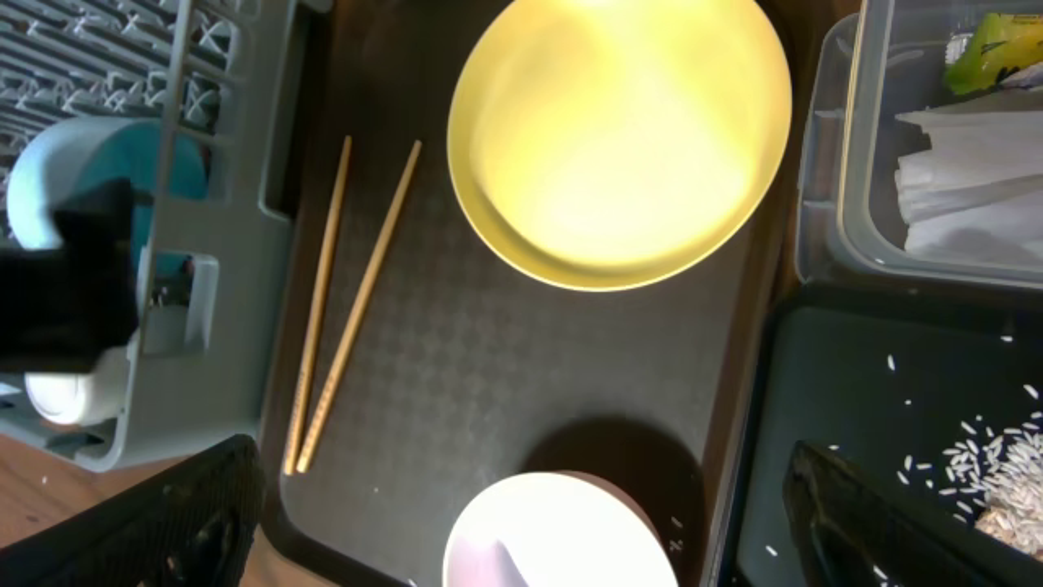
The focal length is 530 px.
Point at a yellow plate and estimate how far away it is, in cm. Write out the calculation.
Position in the image: (621, 111)
Edge pixels: (448, 145), (784, 145)
Apparent size = 784 - 448 = 336 px
Physical size ≈ 18.4 cm
Distance from the camera = focal length × physical size / apparent size = 530 × 18.4 / 336 = 29.0 cm
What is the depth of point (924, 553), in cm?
6.8
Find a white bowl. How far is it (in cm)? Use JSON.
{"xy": [551, 530], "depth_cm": 29.8}
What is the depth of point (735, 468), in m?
0.268
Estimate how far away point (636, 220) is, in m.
0.294
